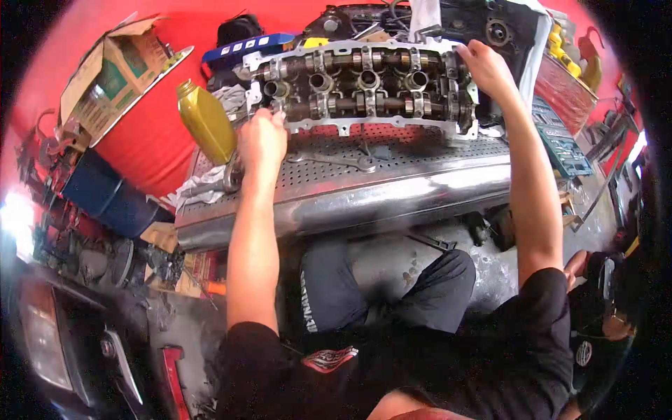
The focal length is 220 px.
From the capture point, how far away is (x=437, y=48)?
262mm

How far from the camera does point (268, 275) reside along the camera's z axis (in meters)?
0.325

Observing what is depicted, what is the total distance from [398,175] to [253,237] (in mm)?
282

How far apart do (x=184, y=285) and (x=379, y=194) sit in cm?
92.4

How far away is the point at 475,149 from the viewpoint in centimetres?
40.2

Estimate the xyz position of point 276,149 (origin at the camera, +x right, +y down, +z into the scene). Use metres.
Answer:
(-0.076, -0.103, 0.310)

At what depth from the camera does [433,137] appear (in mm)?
446

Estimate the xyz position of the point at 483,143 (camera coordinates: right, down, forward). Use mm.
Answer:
(391, -183, 409)

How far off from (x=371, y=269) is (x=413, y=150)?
63.3 centimetres

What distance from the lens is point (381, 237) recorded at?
0.911 m

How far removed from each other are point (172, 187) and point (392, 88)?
0.776 metres

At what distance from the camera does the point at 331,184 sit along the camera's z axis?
40.5cm

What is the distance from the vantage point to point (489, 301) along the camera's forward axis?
71.9 cm

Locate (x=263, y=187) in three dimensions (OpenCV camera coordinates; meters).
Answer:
(-0.094, -0.044, 0.309)

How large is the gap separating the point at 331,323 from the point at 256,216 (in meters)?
0.374

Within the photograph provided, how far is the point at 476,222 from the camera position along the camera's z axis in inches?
33.80

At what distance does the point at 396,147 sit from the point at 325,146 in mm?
159

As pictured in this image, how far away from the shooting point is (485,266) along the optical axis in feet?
2.711
